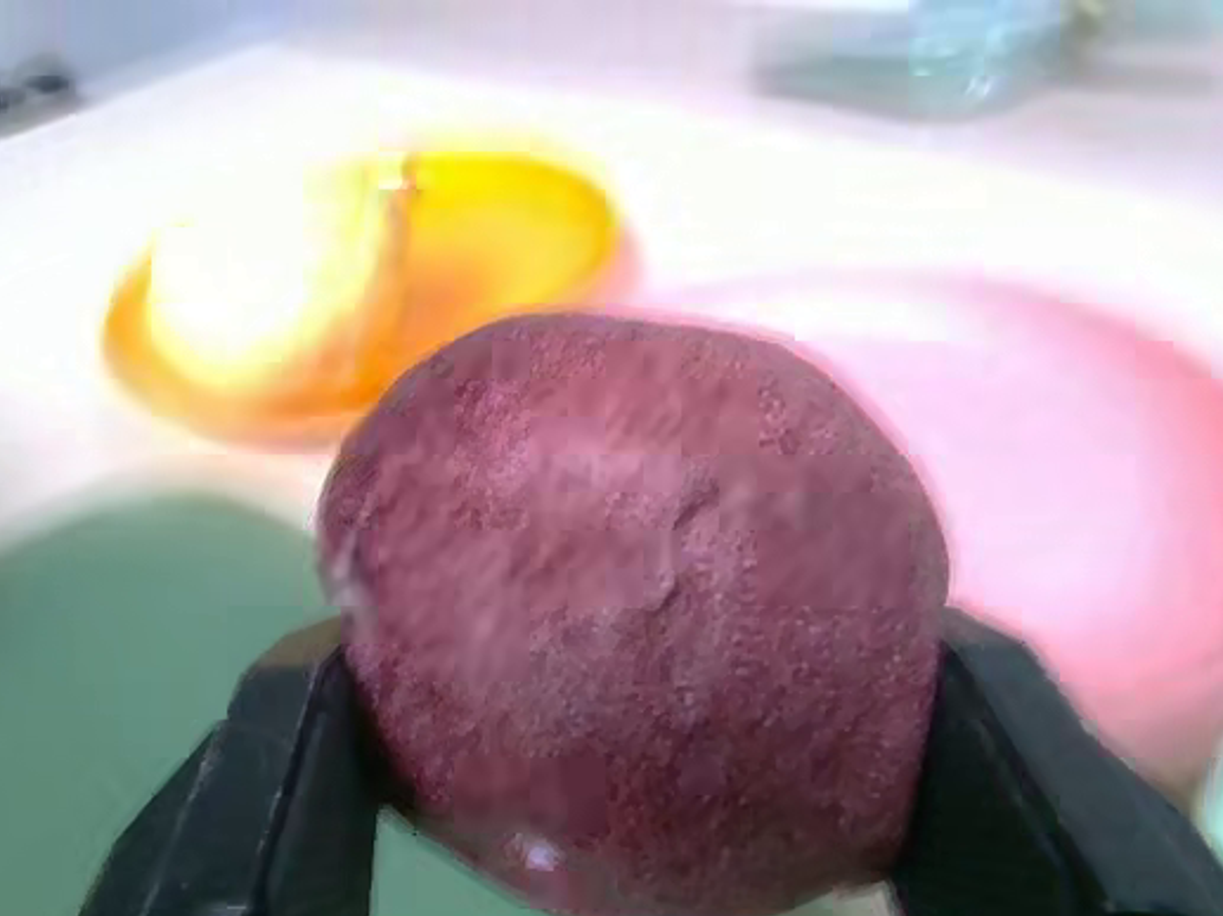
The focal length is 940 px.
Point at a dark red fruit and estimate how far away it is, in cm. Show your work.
Position in the image: (632, 562)
Endpoints: (329, 586), (935, 662)
Size in the image = sqrt((935 - 329)**2 + (662 - 586)**2) = 611 px
Physical size ~ 5.0 cm
Depth = focal length * physical size / size in the image = 940 * 5.0 / 611 = 7.7 cm
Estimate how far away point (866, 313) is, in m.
0.29
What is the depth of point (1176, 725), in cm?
17.3
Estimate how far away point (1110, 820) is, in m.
0.06
